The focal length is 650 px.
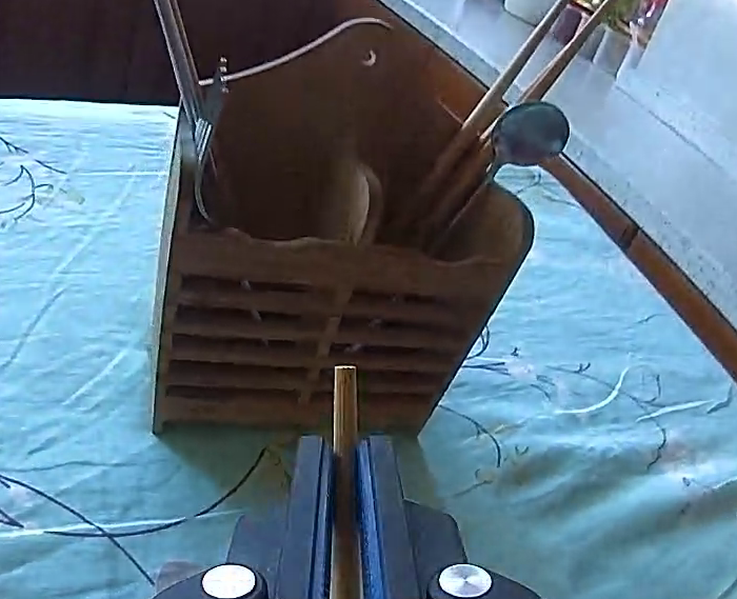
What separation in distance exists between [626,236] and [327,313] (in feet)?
1.545

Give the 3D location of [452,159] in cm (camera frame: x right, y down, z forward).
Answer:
(3.7, -6.1, 28.6)

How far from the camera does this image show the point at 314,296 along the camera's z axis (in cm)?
26.8

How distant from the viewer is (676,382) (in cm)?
47.8

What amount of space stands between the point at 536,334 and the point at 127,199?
0.298 m

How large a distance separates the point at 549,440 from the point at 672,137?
0.724m

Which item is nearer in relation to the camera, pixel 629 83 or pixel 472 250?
pixel 472 250

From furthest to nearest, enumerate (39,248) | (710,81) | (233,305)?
(710,81) → (39,248) → (233,305)

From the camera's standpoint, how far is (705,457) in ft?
1.372

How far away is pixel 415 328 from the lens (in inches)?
11.52

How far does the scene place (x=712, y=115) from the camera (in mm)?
953

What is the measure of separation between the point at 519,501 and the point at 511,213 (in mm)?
159

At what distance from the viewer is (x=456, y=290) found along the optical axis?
0.279m

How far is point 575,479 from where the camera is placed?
1.197ft

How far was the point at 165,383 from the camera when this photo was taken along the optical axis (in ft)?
0.922

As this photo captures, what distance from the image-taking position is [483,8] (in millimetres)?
1210

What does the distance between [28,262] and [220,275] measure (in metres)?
0.173

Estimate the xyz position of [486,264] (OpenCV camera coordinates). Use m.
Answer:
(0.050, -0.014, 0.275)

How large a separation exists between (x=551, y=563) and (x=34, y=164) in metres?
0.414

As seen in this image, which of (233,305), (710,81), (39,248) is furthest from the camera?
(710,81)

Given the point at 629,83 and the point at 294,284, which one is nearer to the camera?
the point at 294,284

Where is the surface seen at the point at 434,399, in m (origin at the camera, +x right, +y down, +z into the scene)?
(0.034, 0.051, 0.336)

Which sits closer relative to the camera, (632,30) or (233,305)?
(233,305)
